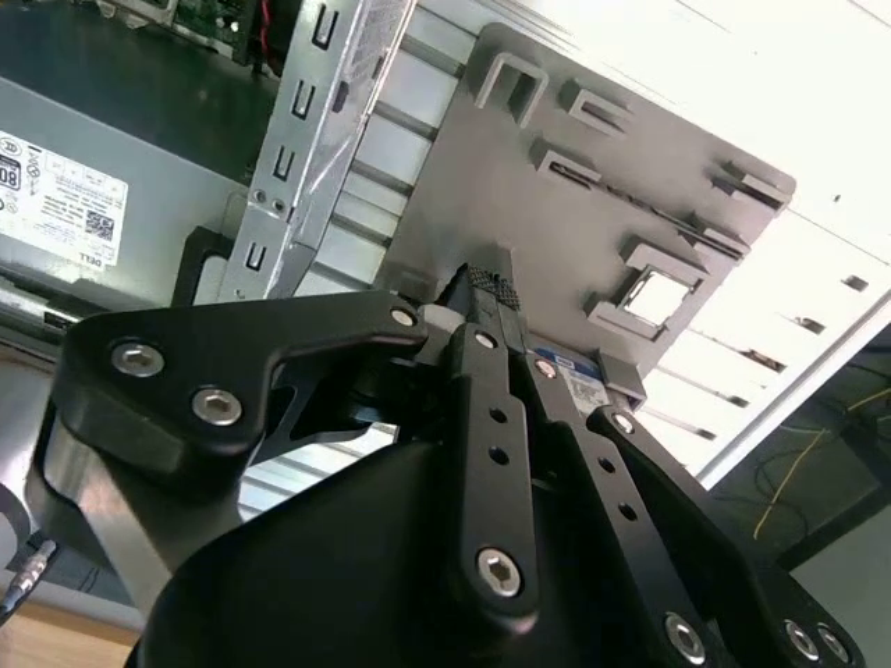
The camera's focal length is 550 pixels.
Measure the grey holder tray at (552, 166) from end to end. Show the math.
True span ~ 21.5 cm
Edges: (431, 151), (724, 278)
Span in pixels = sqrt((724 - 431)**2 + (278 - 151)**2) = 319 px
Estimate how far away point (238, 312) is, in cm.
9.3
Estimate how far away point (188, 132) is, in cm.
21.4
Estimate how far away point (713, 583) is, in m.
0.095
